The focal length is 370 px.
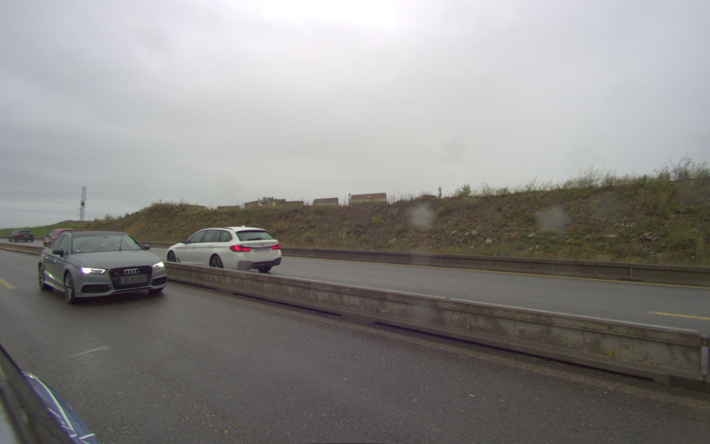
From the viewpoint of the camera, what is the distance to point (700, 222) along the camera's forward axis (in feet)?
49.2

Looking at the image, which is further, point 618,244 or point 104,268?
point 618,244

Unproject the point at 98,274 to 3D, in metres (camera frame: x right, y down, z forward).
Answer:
(-5.20, 1.08, 7.64)

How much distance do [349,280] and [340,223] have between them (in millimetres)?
18669

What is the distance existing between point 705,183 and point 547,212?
6.46 metres

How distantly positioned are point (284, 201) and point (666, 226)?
33770 mm

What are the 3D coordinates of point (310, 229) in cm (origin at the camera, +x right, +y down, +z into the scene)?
(-310, 71, 2915)

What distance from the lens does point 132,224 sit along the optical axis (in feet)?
168

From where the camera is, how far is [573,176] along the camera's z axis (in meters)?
20.6

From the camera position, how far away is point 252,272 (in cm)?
950

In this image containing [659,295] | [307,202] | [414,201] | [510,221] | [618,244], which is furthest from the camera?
[307,202]

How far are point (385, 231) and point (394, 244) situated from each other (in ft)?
8.62

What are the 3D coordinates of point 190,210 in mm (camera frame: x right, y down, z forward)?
(-19815, -1209, 45989)

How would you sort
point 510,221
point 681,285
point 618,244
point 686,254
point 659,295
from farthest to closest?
point 510,221 → point 618,244 → point 686,254 → point 681,285 → point 659,295

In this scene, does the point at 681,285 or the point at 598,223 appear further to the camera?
the point at 598,223

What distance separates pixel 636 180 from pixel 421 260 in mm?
12834

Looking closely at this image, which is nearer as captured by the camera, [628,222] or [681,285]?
[681,285]

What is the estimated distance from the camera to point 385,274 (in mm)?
11437

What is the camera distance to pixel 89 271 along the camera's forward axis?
25.0 feet

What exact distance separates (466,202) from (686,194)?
10164 millimetres

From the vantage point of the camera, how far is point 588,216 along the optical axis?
17.8 meters

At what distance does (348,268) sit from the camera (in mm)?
13286

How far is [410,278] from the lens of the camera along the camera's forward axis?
10.4 metres
